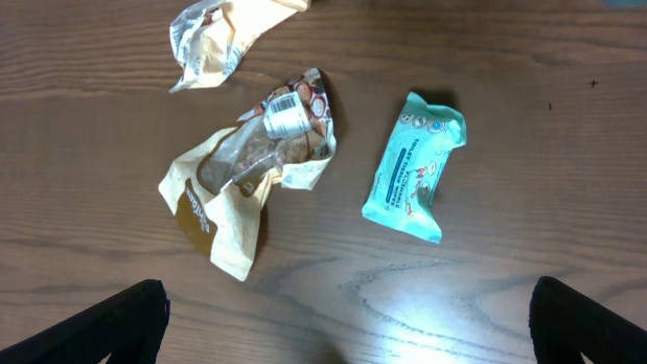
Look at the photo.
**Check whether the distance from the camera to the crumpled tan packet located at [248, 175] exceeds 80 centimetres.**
no

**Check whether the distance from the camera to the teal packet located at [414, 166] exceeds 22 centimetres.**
yes

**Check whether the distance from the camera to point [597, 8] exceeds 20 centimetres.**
yes

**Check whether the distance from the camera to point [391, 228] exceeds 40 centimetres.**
no

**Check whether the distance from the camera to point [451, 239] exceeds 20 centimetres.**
yes

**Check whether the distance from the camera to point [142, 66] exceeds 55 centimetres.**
no

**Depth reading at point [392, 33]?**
roughly 32.9 centimetres

